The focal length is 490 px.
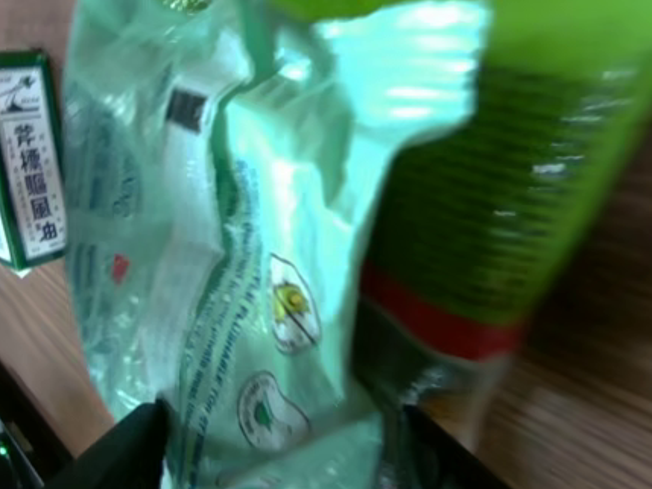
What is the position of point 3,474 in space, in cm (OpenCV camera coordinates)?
(-25.4, 18.2, 36.3)

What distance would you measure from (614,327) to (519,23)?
5.4cm

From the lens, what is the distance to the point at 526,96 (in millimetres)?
73

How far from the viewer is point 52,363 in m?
0.34

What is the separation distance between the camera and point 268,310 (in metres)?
0.08

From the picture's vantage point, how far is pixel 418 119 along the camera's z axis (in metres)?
0.07

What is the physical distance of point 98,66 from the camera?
122 mm

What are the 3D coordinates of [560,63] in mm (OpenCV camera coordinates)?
(31, -25, 70)

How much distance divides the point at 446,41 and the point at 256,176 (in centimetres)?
3.5

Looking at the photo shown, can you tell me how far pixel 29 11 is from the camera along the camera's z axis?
20.0 cm

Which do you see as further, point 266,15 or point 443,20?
point 266,15

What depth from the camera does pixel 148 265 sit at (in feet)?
0.34

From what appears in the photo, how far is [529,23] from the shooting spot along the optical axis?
0.233 feet

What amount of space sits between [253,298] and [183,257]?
22mm

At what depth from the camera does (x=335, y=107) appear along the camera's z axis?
82mm

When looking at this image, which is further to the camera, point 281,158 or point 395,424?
point 395,424

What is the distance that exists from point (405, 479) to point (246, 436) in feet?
0.09

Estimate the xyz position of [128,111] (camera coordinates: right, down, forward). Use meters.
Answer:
(-0.046, -0.031, 0.111)

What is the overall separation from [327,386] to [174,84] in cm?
7.0

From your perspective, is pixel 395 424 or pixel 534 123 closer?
pixel 534 123

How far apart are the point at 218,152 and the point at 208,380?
4.2 cm
